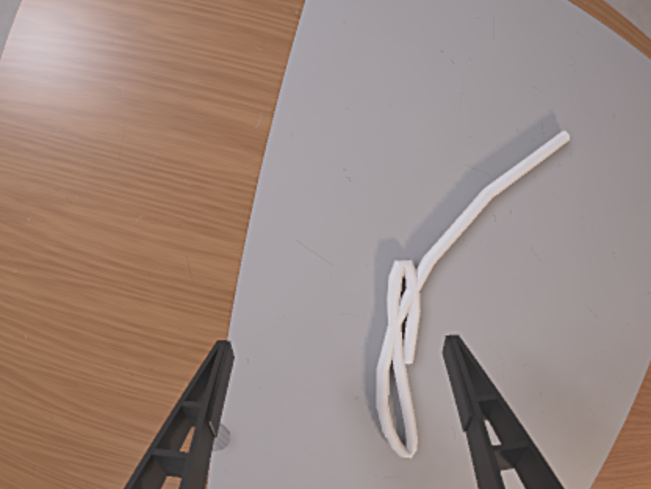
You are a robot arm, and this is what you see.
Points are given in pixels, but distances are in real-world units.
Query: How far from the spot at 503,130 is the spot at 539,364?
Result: ~150 millimetres
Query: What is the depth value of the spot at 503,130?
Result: Looks like 204 millimetres.
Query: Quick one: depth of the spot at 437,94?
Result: Roughly 196 millimetres.
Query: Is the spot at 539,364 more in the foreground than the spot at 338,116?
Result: no
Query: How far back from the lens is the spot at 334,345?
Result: 209 millimetres, roughly.
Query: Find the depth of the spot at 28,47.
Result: 160 millimetres.
